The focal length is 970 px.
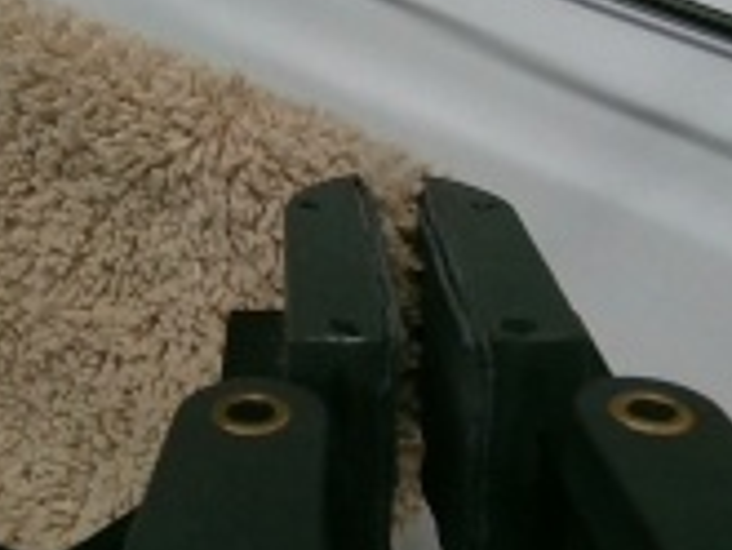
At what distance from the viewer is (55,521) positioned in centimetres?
12.6

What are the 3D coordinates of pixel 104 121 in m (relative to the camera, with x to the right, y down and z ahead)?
(-0.035, -0.020, 0.124)

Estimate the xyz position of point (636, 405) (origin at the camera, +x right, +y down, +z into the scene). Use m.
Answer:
(0.020, 0.010, 0.074)

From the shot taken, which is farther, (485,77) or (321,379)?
(485,77)

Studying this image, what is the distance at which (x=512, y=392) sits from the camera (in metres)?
0.078

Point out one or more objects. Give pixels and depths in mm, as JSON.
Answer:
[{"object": "towel", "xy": [33, 308], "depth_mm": 133}]

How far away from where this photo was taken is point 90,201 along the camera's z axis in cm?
12.7

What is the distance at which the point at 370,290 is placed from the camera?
0.083 m

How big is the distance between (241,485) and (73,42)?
0.088m

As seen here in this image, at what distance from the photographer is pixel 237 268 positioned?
0.371ft

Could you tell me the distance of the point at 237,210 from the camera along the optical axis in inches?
4.40

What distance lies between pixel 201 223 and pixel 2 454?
0.155 feet

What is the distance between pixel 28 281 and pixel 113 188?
0.021 metres

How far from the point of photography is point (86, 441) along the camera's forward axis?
0.127 metres

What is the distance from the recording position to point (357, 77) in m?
0.208

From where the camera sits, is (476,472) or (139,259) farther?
(139,259)

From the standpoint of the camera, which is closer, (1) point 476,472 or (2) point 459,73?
(1) point 476,472
